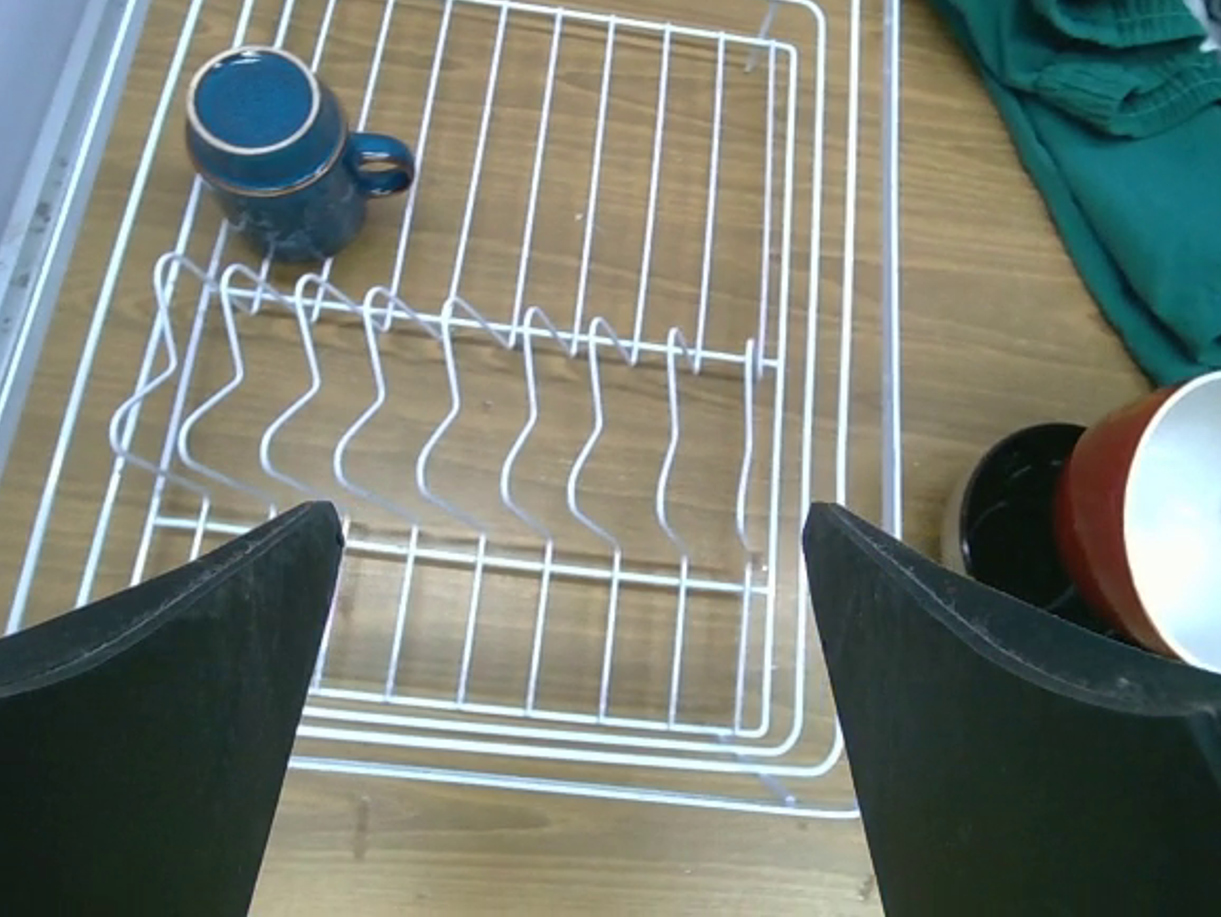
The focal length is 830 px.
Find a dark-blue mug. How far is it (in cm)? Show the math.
Pixel: (292, 176)
Edges: (196, 73), (361, 225)
Size in pixels = √((361 − 196)² + (225 − 73)²) = 224 px
Physical size ≈ 9.3 cm
Distance = focal length × physical size / size in pixels = 830 × 9.3 / 224 = 34.5 cm
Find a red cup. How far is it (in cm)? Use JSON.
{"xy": [1175, 499], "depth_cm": 35.3}
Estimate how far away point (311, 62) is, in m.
0.45
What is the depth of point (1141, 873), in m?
0.06
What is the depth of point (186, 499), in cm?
37.5
